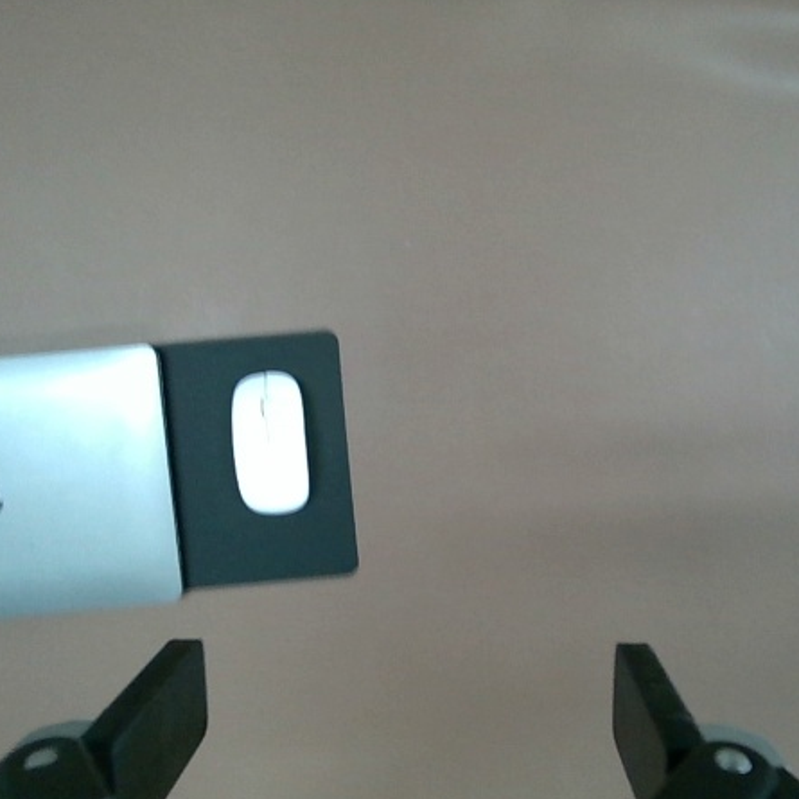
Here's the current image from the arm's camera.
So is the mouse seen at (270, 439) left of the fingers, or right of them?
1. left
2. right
1
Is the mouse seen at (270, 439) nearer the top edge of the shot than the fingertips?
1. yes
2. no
1
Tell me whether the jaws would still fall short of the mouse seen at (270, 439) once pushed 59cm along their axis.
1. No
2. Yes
1
